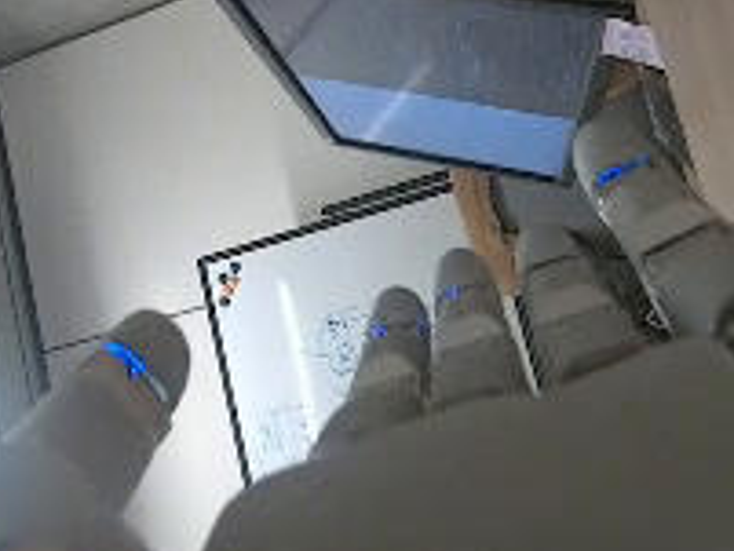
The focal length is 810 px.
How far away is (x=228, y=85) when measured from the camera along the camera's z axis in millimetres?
2403

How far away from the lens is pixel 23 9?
2.210 m

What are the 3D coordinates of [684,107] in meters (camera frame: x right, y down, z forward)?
(0.183, -0.093, 0.495)

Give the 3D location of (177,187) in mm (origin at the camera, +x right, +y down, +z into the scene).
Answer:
(-597, -253, 2424)

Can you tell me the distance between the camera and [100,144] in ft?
8.087

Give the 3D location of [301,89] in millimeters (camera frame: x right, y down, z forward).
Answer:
(-91, -224, 1027)

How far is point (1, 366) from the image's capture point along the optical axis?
7.428 ft

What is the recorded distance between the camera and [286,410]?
2.125 metres

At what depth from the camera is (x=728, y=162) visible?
1.466 ft

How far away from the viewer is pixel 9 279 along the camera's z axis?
2398 millimetres

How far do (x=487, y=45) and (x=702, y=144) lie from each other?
11.97 inches

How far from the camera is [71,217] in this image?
2.471 m

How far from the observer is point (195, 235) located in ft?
7.902

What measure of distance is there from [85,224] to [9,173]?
322 millimetres

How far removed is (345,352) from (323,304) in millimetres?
124
